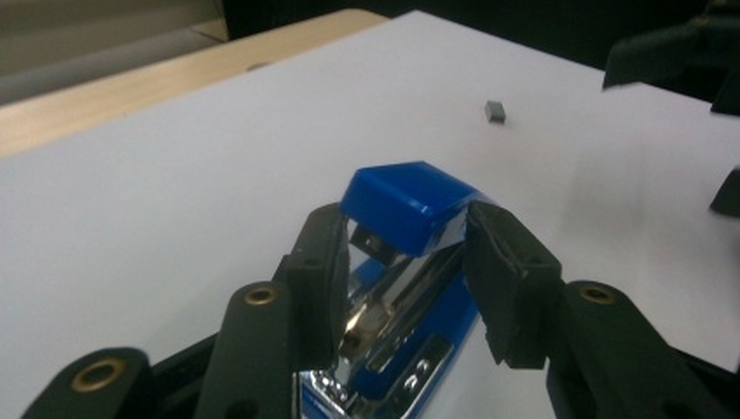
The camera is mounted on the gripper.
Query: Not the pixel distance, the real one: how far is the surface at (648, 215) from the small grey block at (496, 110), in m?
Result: 0.134 metres
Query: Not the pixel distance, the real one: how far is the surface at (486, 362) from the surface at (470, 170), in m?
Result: 0.137 metres
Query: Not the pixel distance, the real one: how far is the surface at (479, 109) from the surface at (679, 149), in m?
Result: 0.167 metres
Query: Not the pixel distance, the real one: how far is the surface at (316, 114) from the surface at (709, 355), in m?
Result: 0.267 metres
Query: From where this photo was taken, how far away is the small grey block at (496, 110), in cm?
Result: 31.3 centimetres
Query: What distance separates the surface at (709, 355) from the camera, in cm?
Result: 17.4 centimetres
